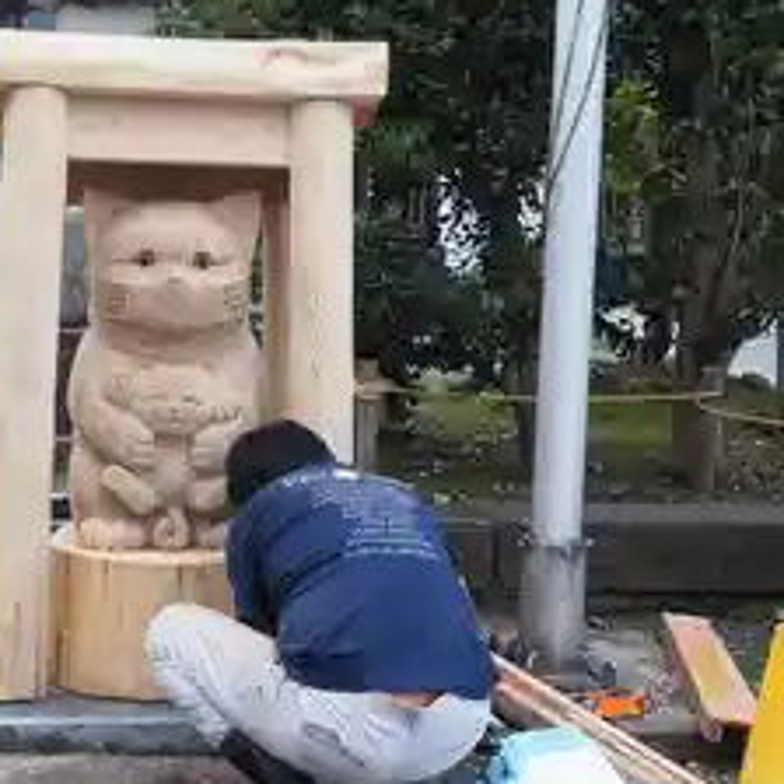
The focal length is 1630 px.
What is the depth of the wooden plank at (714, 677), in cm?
487.9
